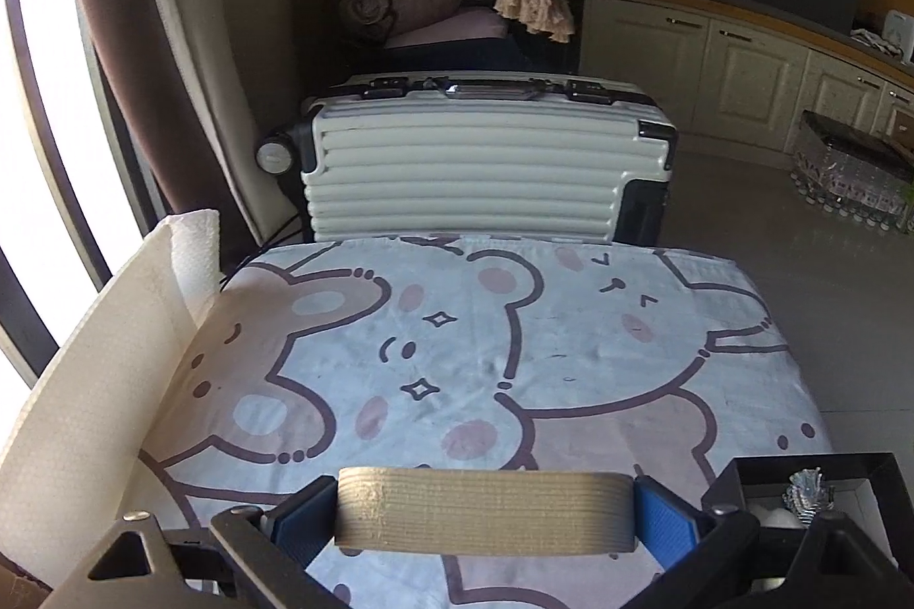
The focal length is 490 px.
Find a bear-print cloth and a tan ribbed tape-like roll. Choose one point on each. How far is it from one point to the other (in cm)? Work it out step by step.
Bear-print cloth: pixel (484, 352), depth: about 50.4 cm
Tan ribbed tape-like roll: pixel (487, 513), depth: about 11.7 cm
Difference in the image plane: about 5.1 cm
Depth difference = 50.4 - 11.7 = 38.7 cm
Total distance = sqrt(difference in the image plane^2 + depth difference^2) = sqrt(5.1^2 + 38.7^2) = 39.0 cm
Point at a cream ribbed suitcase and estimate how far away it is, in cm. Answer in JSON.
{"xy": [557, 156], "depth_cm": 55.7}
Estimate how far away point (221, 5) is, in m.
0.385
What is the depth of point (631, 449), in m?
0.426
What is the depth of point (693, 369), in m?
0.493
